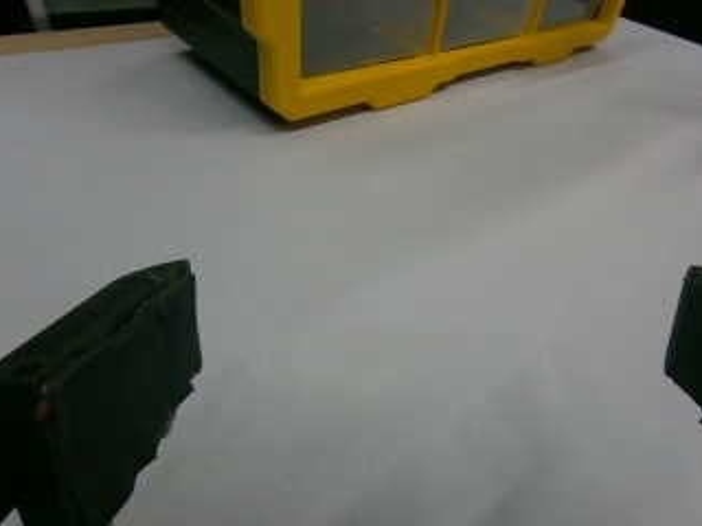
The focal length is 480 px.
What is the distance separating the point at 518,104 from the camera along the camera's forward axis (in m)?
0.35

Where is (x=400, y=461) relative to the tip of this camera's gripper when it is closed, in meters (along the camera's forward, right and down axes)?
(0.033, -0.003, 0.053)

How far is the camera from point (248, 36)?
0.26m

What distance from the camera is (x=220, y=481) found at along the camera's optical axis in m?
0.14

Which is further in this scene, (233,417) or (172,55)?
(172,55)

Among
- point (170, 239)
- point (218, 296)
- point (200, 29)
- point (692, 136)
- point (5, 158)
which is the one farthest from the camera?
point (692, 136)

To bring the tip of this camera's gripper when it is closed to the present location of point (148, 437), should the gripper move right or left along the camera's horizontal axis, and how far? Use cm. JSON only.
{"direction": "left", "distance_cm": 5.0}

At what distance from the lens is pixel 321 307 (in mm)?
188

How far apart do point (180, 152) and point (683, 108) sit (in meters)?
0.39

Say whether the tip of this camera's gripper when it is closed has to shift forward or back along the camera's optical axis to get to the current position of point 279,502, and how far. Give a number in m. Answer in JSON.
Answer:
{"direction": "forward", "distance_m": 0.022}

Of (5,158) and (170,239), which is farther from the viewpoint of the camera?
(5,158)

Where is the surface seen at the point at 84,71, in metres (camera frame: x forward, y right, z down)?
(0.322, -0.172, -0.125)

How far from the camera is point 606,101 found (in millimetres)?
369

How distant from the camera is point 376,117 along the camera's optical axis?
12.26 inches

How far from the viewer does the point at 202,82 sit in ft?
1.07

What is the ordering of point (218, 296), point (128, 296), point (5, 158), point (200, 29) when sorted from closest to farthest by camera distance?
point (128, 296) → point (218, 296) → point (5, 158) → point (200, 29)

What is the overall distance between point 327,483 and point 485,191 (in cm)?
17.7

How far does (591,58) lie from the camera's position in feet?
1.46

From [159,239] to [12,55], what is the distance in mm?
221

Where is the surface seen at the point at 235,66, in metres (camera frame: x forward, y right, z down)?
(0.285, -0.067, -0.115)

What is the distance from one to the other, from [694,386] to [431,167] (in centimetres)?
20.8

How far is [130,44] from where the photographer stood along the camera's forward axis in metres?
0.36

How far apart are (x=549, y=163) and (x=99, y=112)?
26.9cm

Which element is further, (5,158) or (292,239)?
(5,158)

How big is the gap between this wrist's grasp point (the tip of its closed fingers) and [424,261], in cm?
10.1

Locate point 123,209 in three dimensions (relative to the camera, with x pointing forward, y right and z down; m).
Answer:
(0.223, -0.102, -0.024)

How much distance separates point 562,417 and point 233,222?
159 mm
